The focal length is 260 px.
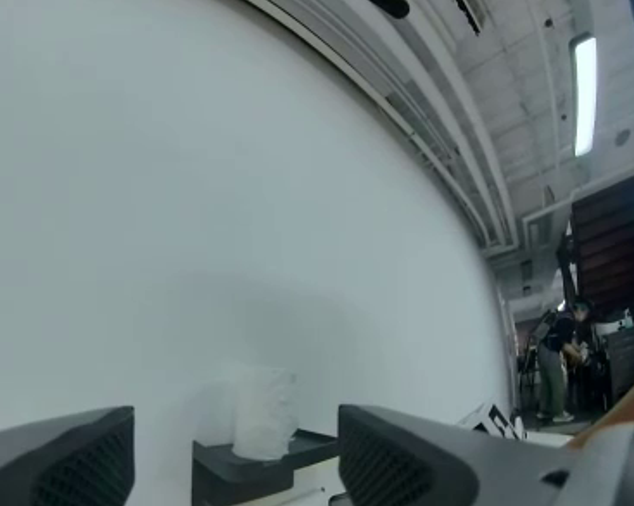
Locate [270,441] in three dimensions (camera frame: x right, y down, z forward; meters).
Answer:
(-0.038, 0.200, 0.233)

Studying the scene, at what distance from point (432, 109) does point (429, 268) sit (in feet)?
3.25

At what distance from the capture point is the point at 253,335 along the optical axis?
35.3cm

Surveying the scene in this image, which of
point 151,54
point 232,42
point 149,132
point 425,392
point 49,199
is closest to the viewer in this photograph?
point 49,199

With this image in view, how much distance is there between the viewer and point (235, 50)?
651mm

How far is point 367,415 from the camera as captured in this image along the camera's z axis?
0.08m

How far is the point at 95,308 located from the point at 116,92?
14.26 inches

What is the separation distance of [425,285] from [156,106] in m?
1.06

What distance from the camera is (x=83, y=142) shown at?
0.25 m

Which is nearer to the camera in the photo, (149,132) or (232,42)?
(149,132)

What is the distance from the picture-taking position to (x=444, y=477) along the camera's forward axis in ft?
0.14

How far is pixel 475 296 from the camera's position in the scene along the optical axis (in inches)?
82.09

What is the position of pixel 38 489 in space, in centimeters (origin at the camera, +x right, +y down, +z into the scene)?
(-4.7, 4.4, 1.7)

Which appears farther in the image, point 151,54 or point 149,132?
point 151,54

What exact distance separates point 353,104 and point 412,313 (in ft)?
3.21

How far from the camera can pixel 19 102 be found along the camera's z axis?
0.18 metres

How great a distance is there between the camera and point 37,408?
12.2 centimetres

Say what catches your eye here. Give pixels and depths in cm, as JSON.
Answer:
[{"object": "holder", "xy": [253, 475], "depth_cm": 18.9}]
